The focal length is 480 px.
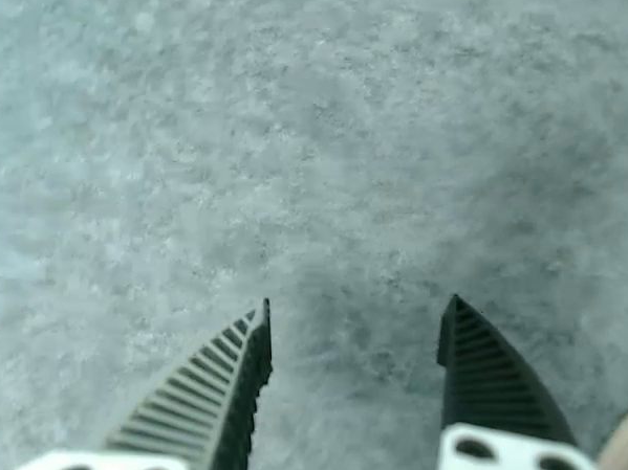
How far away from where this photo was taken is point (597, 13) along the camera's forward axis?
12.7 cm

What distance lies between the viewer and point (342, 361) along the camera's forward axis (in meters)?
0.128

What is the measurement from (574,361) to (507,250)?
0.111 feet

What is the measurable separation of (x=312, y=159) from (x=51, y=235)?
0.241 ft

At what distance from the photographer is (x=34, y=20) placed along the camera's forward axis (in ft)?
0.426

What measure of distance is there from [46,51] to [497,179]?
0.127 metres

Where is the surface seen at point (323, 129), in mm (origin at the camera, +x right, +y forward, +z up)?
(3, 128, 29)

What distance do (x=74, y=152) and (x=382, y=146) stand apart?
83mm

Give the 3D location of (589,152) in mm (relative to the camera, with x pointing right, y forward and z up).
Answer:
(73, 127, 22)

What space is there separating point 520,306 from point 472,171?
38mm

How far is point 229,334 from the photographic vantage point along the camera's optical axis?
0.350 ft

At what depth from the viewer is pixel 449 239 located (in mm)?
128

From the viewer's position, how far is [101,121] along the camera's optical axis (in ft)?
0.424

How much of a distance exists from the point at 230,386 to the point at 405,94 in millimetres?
86

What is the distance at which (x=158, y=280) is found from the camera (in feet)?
0.421

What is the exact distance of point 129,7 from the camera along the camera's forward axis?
0.129 metres

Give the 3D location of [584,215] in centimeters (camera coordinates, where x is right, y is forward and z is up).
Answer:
(7.2, 12.7, 0.5)

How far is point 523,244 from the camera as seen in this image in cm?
12.8
